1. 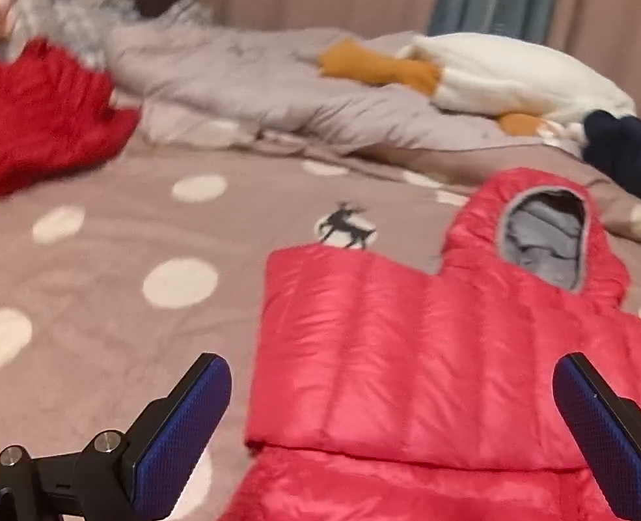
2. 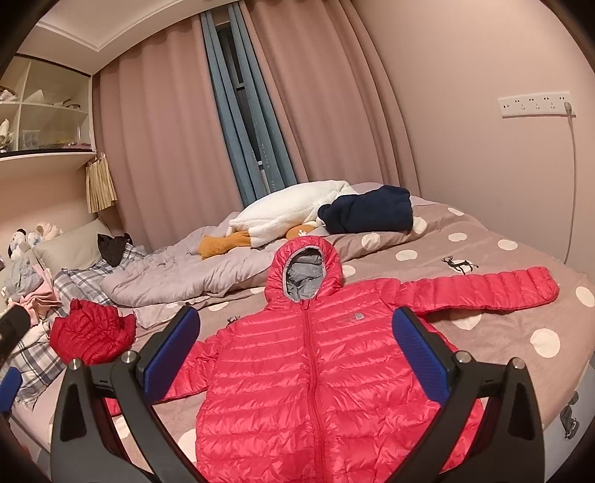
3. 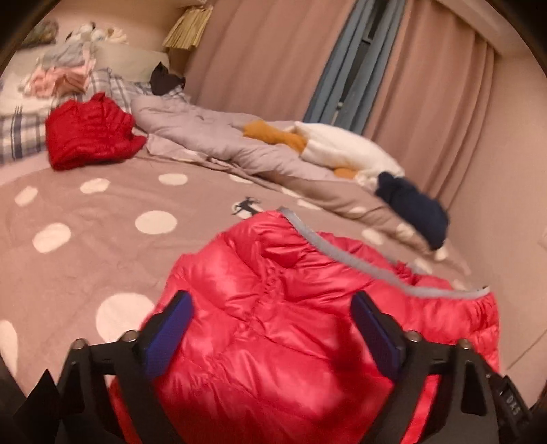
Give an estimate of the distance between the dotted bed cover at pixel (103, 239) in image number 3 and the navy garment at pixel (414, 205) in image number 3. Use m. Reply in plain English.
The segment joining the dotted bed cover at pixel (103, 239) in image number 3 and the navy garment at pixel (414, 205) in image number 3 has a length of 0.762m.
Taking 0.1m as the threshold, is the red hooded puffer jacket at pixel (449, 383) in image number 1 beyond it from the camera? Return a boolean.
True
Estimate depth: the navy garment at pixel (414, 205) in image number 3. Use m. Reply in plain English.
Relative to the camera, the navy garment at pixel (414, 205) in image number 3 sits at a depth of 0.555m.
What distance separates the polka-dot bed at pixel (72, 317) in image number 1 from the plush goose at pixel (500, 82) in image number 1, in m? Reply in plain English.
The vector from the polka-dot bed at pixel (72, 317) in image number 1 to the plush goose at pixel (500, 82) in image number 1 has a length of 0.719m.
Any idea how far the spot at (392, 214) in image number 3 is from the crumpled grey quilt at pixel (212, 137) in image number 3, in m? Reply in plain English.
The real-world distance between the spot at (392, 214) in image number 3 and the crumpled grey quilt at pixel (212, 137) in image number 3 is approximately 0.632m.
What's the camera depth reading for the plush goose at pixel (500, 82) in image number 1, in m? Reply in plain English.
The range from the camera to the plush goose at pixel (500, 82) in image number 1 is 0.617m.
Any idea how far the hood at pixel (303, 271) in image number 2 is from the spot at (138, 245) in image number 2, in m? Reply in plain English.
Between the hood at pixel (303, 271) in image number 2 and the spot at (138, 245) in image number 2, the distance is 1.460m.
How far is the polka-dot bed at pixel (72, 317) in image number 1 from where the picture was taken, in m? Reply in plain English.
The polka-dot bed at pixel (72, 317) in image number 1 appears at a camera distance of 0.282m.
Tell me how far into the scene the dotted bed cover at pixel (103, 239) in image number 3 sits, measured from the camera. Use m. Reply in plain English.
The distance from the camera to the dotted bed cover at pixel (103, 239) in image number 3 comes out to 0.218m.
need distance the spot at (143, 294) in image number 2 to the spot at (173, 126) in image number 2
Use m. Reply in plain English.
A string stretched from the spot at (143, 294) in image number 2 to the spot at (173, 126) in image number 2 would measure 1.138m.
